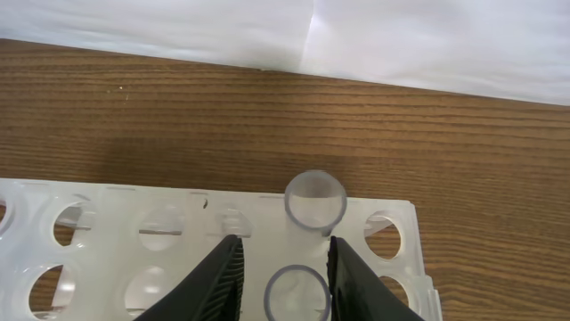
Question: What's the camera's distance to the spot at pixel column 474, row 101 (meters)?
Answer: 0.267

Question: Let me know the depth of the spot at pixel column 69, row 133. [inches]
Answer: 8.6

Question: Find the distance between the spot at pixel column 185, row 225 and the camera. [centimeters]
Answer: 11.1

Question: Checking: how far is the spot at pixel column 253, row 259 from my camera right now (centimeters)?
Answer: 10.9

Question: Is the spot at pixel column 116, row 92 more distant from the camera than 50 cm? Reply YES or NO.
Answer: NO

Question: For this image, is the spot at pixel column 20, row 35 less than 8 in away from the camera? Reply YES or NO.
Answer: NO

